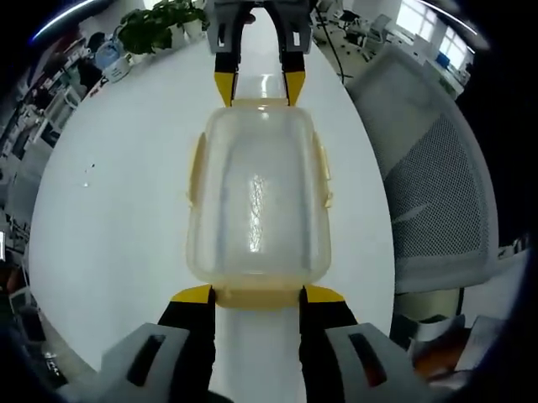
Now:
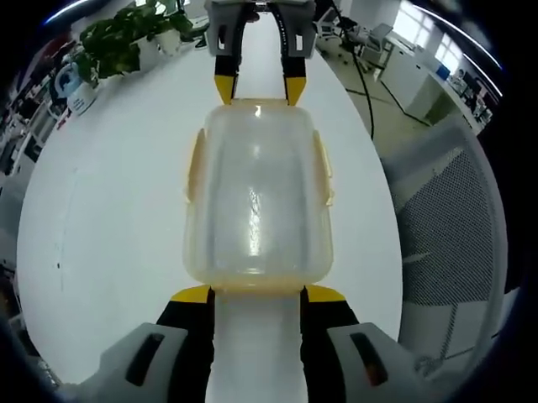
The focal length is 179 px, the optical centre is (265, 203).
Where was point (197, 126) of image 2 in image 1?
hidden
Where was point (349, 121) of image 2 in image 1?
[321, 68]
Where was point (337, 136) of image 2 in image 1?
[311, 74]
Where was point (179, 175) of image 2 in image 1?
[210, 90]
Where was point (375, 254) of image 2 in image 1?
[340, 125]
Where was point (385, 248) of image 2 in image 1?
[348, 124]
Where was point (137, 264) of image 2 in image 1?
[173, 132]
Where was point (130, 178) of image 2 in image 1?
[174, 97]
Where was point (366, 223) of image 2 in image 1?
[330, 110]
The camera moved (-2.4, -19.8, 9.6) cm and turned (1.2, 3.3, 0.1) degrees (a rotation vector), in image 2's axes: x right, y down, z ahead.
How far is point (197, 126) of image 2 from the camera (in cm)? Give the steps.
Same point in image 1: hidden, so can't triangulate
Depth by eye ≈ 24.7 cm
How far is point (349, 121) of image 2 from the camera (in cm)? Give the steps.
Same point in image 1: (321, 68)
Lens distortion: too large to triangulate
Depth by eye ≈ 26.9 cm
